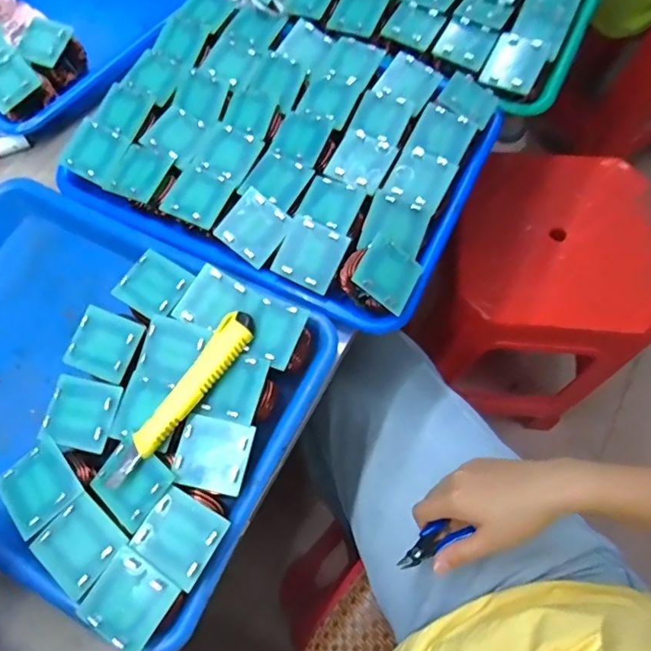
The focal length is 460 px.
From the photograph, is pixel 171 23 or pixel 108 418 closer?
pixel 108 418

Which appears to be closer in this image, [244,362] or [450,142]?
[244,362]

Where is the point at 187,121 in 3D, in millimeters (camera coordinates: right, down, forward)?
(-117, -174, 399)

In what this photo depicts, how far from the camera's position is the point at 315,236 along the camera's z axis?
34.3 cm

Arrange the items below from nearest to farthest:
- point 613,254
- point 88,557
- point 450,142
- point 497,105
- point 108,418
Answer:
point 88,557 → point 108,418 → point 450,142 → point 497,105 → point 613,254

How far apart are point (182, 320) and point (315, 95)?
225 millimetres

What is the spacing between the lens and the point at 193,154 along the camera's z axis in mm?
386

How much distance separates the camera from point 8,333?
39.2 cm

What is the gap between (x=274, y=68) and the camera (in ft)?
1.372

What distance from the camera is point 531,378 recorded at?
3.382 feet

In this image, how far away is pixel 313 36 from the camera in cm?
43.3

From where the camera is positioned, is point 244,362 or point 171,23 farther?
point 171,23

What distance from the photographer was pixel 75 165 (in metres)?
0.386

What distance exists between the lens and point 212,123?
0.401 metres

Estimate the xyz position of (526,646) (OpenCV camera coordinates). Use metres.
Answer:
(0.138, 0.220, 0.313)

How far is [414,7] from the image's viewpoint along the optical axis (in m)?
0.449

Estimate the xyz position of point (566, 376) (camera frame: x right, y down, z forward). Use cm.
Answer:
(52.5, 11.3, 100.9)

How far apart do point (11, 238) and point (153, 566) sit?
312 millimetres

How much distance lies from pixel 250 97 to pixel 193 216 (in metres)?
0.130

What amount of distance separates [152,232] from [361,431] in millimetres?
284

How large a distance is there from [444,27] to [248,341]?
358 millimetres

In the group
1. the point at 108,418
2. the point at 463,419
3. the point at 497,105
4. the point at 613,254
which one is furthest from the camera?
the point at 613,254

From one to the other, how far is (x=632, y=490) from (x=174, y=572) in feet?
1.079
